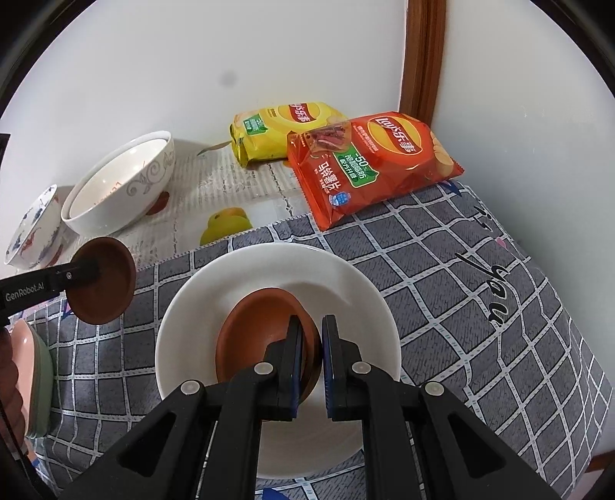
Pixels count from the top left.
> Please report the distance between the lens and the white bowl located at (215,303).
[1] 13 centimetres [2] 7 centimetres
1
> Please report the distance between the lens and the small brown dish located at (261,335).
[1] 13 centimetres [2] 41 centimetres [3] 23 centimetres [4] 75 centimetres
1
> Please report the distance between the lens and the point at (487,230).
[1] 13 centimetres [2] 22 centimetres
2
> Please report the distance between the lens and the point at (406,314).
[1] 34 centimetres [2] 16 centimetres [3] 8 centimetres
2
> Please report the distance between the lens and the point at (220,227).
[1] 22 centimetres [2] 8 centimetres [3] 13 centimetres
1
